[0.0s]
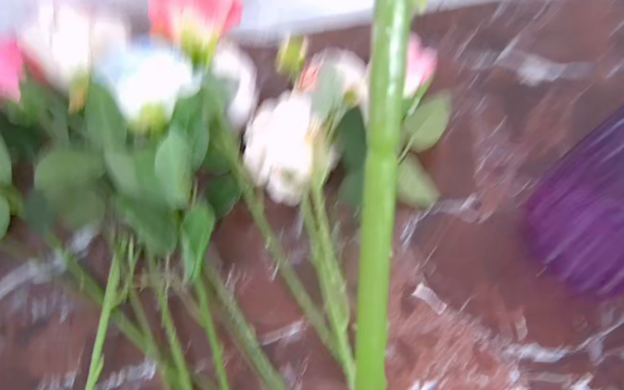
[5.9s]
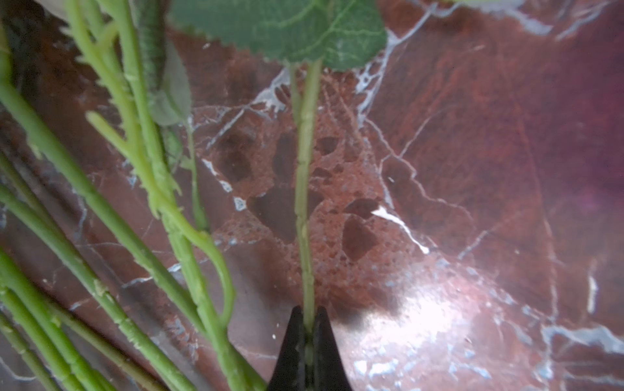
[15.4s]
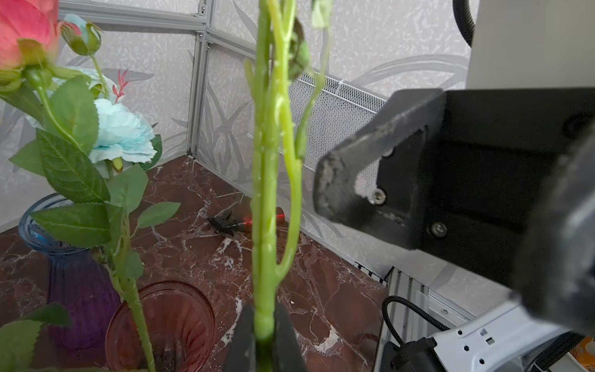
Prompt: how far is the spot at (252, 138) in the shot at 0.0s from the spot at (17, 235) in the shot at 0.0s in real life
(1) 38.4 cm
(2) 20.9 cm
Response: (2)

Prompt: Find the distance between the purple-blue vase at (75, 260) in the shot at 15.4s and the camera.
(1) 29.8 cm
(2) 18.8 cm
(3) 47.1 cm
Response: (1)

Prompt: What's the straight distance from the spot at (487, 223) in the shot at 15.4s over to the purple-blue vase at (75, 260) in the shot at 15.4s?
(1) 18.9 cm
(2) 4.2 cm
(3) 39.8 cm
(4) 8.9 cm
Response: (3)

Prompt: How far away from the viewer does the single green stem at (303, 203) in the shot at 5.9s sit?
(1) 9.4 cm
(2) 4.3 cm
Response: (1)

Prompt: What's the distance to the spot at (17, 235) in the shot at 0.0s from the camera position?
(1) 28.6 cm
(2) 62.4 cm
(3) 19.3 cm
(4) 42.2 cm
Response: (4)

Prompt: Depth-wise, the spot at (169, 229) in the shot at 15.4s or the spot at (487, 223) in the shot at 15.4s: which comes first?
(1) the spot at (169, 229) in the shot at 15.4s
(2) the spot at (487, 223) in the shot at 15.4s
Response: (2)

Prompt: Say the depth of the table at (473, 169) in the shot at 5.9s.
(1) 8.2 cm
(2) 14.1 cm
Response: (1)

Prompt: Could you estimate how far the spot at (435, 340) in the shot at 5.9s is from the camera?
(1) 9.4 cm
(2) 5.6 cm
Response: (1)

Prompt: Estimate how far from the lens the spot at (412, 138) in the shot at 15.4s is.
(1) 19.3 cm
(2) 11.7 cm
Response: (2)

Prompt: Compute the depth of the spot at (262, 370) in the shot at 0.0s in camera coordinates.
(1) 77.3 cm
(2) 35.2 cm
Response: (2)

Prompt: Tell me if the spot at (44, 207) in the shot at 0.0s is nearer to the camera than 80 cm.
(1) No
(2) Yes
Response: (2)

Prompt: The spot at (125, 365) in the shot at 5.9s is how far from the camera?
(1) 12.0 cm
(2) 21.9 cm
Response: (1)

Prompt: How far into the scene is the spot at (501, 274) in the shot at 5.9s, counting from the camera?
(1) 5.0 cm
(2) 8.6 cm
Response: (2)

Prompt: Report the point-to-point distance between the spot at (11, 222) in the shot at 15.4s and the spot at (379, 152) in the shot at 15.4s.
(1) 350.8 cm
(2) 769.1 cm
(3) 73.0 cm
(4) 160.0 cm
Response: (3)

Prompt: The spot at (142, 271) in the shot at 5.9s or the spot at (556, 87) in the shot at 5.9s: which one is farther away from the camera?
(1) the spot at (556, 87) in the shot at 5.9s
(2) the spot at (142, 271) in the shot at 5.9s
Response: (2)

